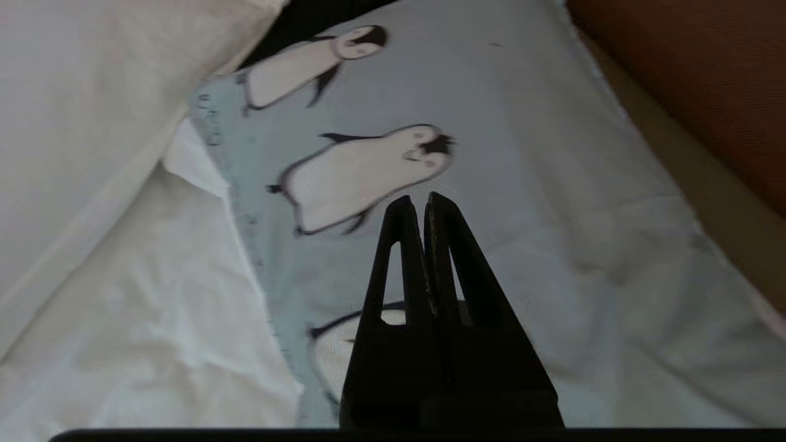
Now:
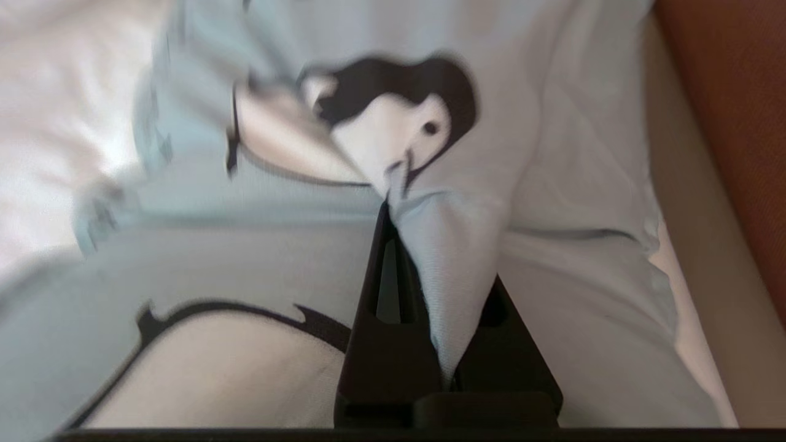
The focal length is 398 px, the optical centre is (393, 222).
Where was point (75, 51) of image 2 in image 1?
[125, 264]
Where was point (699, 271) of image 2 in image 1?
[744, 249]
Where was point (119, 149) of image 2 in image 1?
[187, 334]
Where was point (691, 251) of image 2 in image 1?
[728, 233]
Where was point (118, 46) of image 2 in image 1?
[156, 244]
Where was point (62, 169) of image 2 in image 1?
[148, 371]
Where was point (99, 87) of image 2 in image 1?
[153, 286]
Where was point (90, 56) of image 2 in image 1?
[138, 262]
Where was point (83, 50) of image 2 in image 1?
[131, 259]
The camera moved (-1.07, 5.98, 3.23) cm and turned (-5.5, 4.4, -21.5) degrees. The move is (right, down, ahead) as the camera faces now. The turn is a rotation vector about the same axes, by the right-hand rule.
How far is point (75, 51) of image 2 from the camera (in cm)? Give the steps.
In image 1: (125, 264)
Lens distortion: small
Corrected for the turn = (125, 264) rotated by (5.5, -4.4, 21.5) degrees = (87, 114)
Parallax in y = 114 - 51 = 63 px
Pixels from centre = 114 - 222 = -108 px
Depth = (focal length * move down - pixels from centre * move ahead) / parallax = (398 * 5.98 - (-108) * 3.23) / 63 = (2380.04 - (-348.84)) / 63 = 2728.88 / 63 = 43.3 cm
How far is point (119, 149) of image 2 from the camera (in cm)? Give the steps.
In image 1: (187, 334)
Lens distortion: small
Corrected for the turn = (187, 334) rotated by (5.5, -4.4, 21.5) degrees = (129, 208)
Parallax in y = 208 - 149 = 59 px
Pixels from centre = 208 - 222 = -14 px
Depth = (focal length * move down - pixels from centre * move ahead) / parallax = (398 * 5.98 - (-14) * 3.23) / 59 = (2380.04 - (-45.22)) / 59 = 2425.26 / 59 = 41.1 cm
